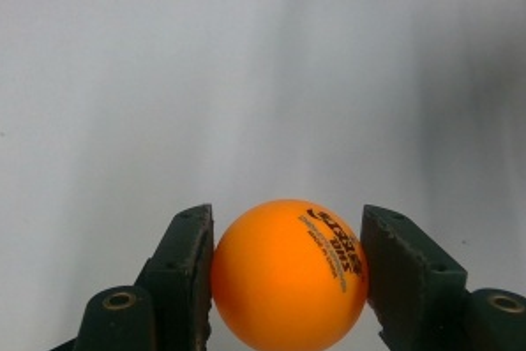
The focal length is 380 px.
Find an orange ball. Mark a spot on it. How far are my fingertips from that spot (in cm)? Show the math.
Where the fingertips would meet: pixel (286, 237), depth ~ 11.4 cm
Orange ball: pixel (288, 279), depth ~ 7.3 cm
Ahead = object depth - fingertip depth = 7.3 - 11.4 = -4.1 cm
Right of the fingertips ~ -0.3 cm
Down from the fingertips ~ 0.5 cm
Straight-line distance = sqrt(ahead**2 + right**2 + down**2) = sqrt((-4.1)**2 + (-0.3)**2 + 0.5**2) = 4.1 cm
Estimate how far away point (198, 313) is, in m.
0.077
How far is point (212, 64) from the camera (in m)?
0.237
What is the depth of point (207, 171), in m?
0.211
